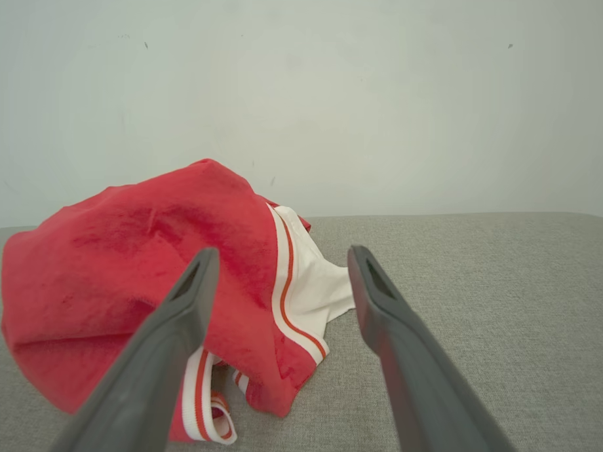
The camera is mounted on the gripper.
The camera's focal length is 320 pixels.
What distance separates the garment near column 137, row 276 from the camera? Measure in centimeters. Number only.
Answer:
16.3
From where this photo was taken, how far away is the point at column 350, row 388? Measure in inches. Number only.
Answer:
8.0
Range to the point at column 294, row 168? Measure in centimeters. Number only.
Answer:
60.9
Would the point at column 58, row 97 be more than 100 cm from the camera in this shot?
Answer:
no
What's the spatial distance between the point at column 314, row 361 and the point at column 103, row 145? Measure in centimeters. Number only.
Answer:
62.1
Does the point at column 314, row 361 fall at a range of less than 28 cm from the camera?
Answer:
yes
